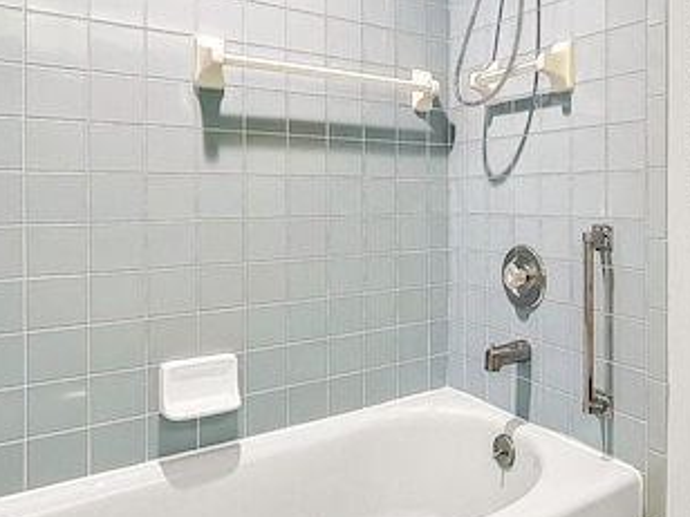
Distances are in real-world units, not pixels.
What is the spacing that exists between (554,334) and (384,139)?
81 cm

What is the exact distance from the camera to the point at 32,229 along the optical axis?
61.7 inches

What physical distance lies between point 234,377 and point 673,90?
1353 millimetres

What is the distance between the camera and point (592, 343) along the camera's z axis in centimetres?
147

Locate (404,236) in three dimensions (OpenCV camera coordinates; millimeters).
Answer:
(210, -80, 2009)

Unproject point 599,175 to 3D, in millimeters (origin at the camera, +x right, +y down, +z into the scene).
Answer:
(667, -216, 1463)

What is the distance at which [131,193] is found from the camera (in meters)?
1.64

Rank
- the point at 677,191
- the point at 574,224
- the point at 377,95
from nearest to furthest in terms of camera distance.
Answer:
the point at 677,191 < the point at 574,224 < the point at 377,95

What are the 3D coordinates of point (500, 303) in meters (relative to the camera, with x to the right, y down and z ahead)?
(0.49, 0.14, 1.85)

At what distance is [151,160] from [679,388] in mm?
1424

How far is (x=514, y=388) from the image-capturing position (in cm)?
181

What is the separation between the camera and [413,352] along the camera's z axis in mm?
2068

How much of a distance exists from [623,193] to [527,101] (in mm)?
454

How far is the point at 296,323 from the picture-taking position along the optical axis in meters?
1.87

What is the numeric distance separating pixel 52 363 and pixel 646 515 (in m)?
1.45

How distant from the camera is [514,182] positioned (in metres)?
1.76

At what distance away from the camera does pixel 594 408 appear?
1.47m

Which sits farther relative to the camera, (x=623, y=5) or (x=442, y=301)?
(x=442, y=301)

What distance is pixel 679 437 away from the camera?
135 cm

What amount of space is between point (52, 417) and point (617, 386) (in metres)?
1.34

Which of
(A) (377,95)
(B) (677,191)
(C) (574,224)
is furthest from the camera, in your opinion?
(A) (377,95)

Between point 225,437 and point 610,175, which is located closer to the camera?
point 610,175
